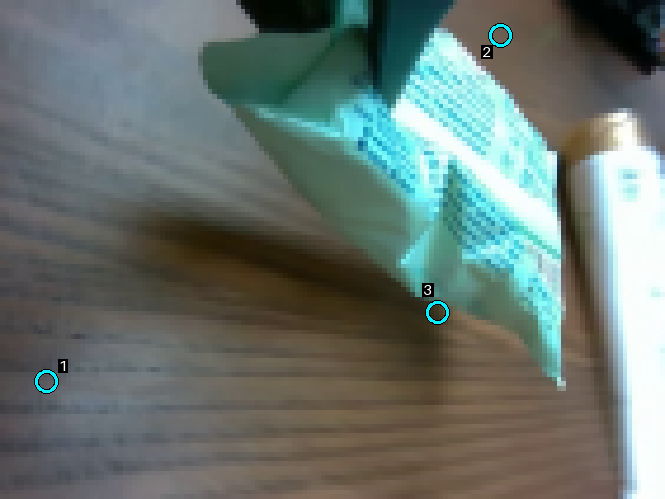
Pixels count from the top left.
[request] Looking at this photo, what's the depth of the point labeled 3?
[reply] 0.180 meters
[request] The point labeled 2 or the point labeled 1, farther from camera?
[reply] the point labeled 2
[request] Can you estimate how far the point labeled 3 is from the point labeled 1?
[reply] 0.132 meters
